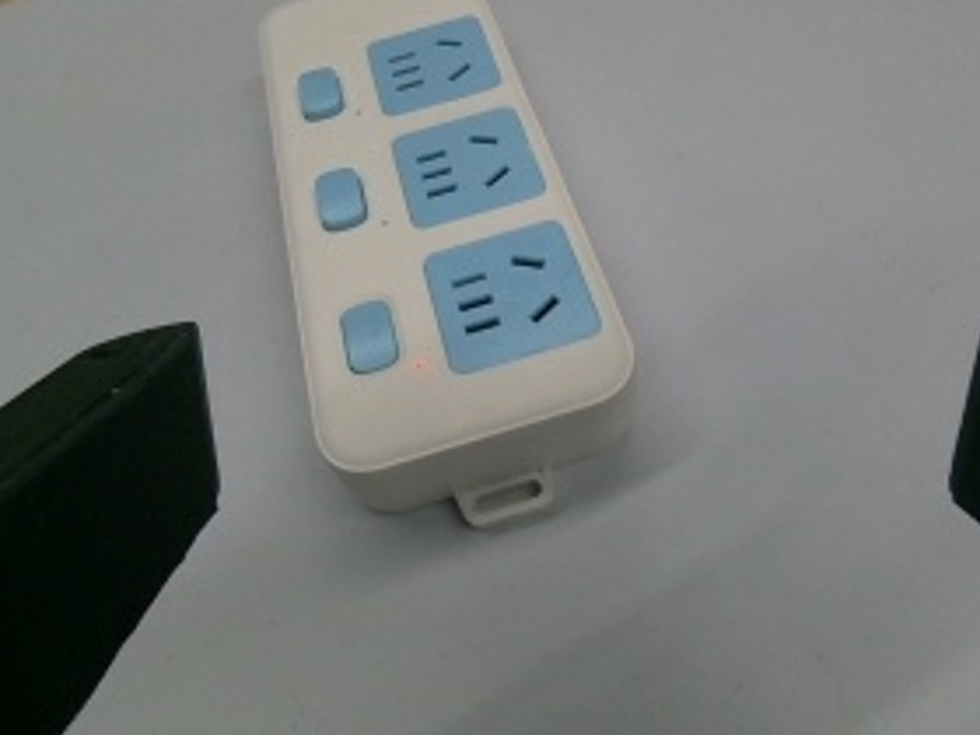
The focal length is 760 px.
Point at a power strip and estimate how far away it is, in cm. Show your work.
Pixel: (460, 316)
Edges: (295, 285), (574, 219)
Size in pixels = √((574 − 295)² + (285 − 219)²) = 287 px
Real size ≈ 6.8 cm
Distance from the camera = focal length × real size / size in pixels = 760 × 6.8 / 287 = 18.0 cm
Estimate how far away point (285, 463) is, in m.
0.188
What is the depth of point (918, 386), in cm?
17.9
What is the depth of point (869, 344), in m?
0.186
